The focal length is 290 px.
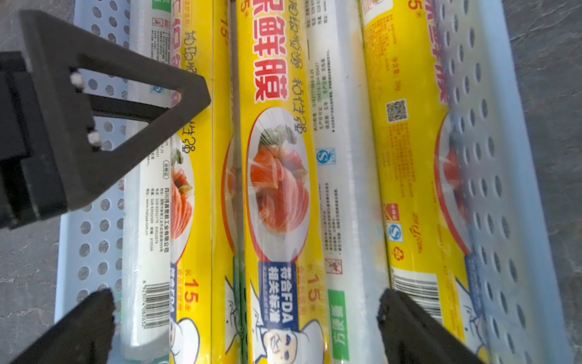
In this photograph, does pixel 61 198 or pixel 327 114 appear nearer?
pixel 61 198

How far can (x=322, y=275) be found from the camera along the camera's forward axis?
0.498 feet

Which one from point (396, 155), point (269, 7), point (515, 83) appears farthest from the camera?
point (396, 155)

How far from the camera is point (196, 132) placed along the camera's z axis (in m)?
0.156

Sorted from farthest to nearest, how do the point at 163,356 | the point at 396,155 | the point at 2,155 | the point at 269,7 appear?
the point at 163,356
the point at 396,155
the point at 269,7
the point at 2,155

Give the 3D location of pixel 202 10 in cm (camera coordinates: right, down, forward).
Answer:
(-5.4, -9.8, 16.2)

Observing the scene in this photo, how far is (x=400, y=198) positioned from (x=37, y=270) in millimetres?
383

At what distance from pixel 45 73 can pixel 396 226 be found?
17.1 centimetres

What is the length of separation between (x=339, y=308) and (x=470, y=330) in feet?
0.189

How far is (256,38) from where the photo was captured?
5.76 inches

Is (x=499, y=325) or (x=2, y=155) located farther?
(x=499, y=325)

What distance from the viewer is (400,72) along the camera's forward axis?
16.6 cm

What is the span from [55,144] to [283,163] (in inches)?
3.70

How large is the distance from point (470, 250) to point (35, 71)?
0.653ft

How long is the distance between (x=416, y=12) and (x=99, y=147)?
0.172m

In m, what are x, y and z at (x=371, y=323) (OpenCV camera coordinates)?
(0.039, 0.066, 0.165)

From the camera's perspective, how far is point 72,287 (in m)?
0.186

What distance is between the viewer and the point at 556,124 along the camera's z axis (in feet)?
0.600

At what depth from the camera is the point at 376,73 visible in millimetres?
174

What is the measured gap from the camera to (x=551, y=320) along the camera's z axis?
0.372 feet

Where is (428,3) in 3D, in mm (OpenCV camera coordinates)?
(75, -94, 167)

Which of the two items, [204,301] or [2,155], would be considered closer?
[2,155]

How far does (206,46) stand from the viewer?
16.1cm
